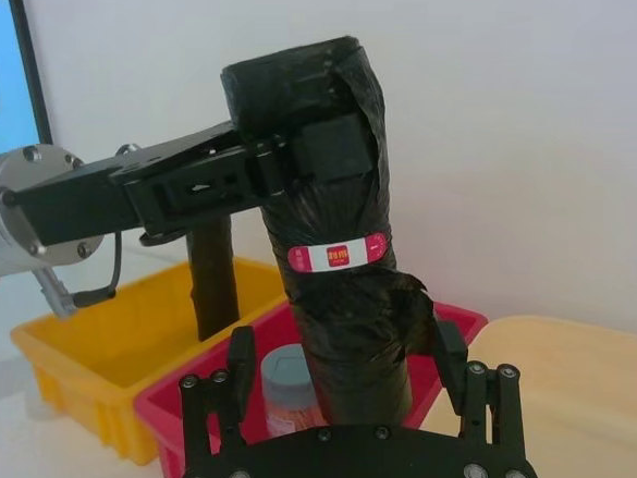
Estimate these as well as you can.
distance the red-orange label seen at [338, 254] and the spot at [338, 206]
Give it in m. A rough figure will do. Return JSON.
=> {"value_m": 0.02}
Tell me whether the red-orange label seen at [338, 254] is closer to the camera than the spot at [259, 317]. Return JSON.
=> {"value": true}
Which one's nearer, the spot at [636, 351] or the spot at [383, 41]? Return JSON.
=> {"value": "spot at [636, 351]"}
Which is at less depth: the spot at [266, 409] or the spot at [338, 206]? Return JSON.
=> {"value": "spot at [338, 206]"}
